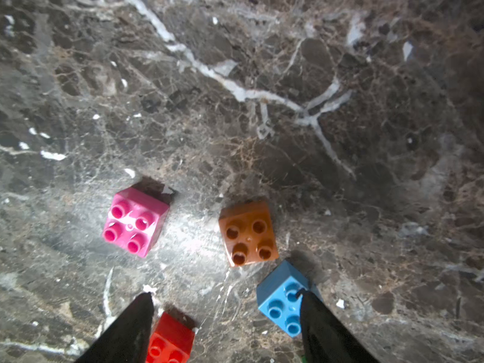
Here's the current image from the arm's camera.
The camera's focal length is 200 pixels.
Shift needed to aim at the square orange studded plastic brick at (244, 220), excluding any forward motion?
right: 0.5 inches, up: 0.6 inches
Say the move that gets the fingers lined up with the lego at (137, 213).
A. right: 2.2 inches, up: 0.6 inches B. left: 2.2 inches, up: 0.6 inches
B
